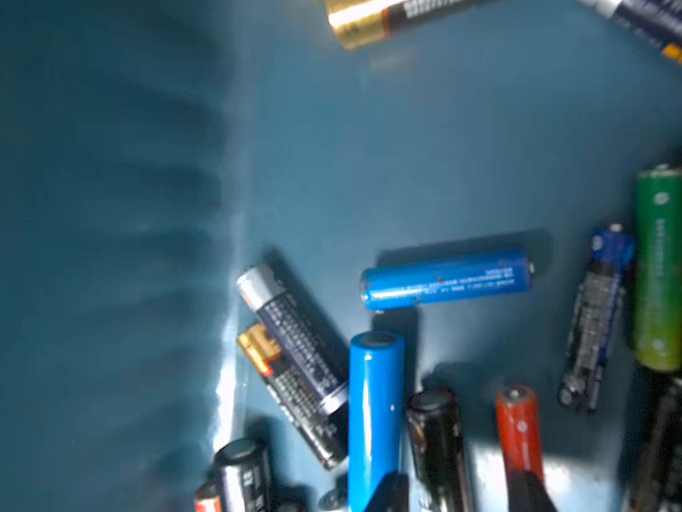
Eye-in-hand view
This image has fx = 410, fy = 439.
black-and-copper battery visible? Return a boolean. True
